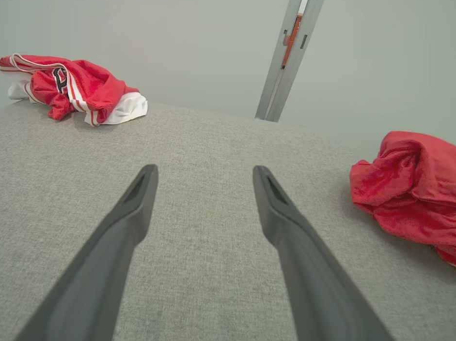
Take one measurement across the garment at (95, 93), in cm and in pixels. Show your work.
Physical span ≈ 20.2 cm
Edge pixels: (18, 81), (147, 102)
Span in the image = √((147 - 18)² + (102 - 81)²) = 131 px
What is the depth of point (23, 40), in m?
0.672
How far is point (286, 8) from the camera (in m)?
0.594
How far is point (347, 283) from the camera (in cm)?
5.7
